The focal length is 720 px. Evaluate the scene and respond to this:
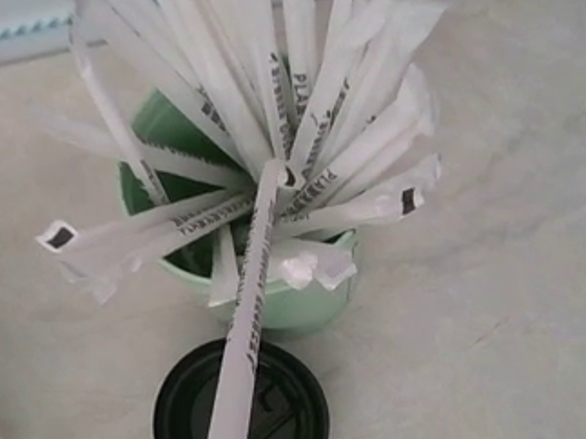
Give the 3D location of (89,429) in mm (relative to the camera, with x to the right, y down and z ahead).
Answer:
(-124, 128, 416)

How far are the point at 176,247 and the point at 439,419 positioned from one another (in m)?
0.21

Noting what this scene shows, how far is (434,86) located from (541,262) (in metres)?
0.13

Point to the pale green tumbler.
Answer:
[291, 302]

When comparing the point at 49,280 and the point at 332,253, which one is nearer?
the point at 332,253

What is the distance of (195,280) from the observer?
0.28m

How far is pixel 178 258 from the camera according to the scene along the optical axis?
0.29 m

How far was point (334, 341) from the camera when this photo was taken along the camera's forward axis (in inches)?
16.71

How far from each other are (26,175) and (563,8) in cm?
36.4

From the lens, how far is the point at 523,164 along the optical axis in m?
0.45

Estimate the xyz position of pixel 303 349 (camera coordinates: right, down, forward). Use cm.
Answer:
(0.6, 7.8, 42.5)

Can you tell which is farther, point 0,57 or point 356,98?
point 0,57

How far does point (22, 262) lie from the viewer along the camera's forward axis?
45.2 cm

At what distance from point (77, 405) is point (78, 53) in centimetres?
25.6

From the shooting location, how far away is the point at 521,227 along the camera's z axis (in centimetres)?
43.9

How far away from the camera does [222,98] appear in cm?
29.5

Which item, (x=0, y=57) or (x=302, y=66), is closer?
(x=302, y=66)

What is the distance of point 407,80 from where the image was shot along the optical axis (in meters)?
0.25
